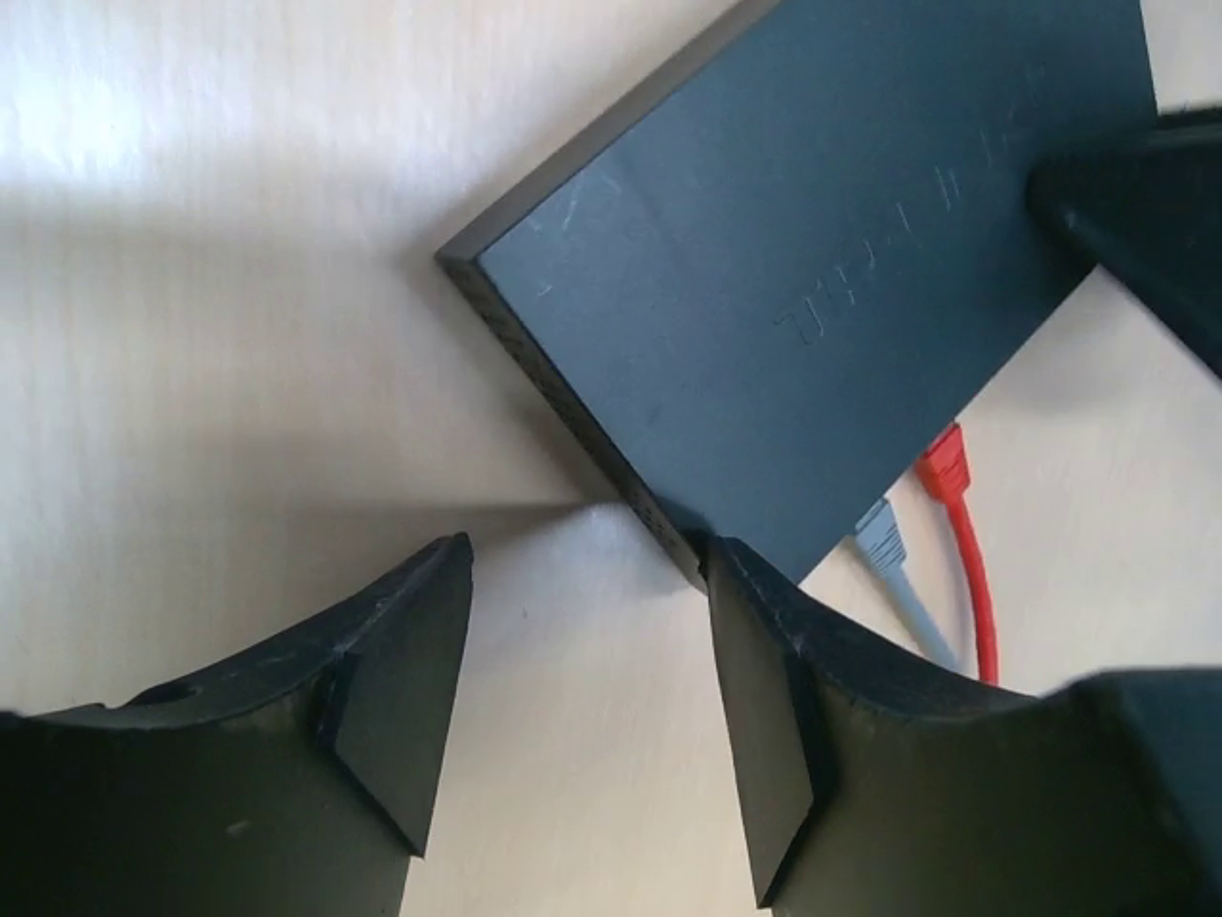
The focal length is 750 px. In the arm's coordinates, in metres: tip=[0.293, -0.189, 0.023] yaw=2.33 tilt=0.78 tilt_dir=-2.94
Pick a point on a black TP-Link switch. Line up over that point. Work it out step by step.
Black TP-Link switch: pixel (757, 285)
Where the gripper would land: (559, 530)
Error right in the image ≈ 0.030 m
Error up in the image ≈ 0.051 m
Image right, in the arm's axes = (cos(yaw), sin(yaw)) = (cos(2.33), sin(2.33)) = (-0.688, 0.725)
Image up, in the arm's axes = (-sin(yaw), cos(yaw)) = (-0.725, -0.688)
Move = error right × image right + error up × image up = 0.030 × (-0.688, 0.725) + 0.051 × (-0.725, -0.688) = (-0.058, -0.013) m
Goal = tip + move = (0.293, -0.189) + (-0.058, -0.013) = (0.235, -0.202) m
Distance to move = √((-0.058)² + (-0.013)²) = 0.059 m
Lined up already (within 0.02 m)? 0.059 ≥ 0.02, so no
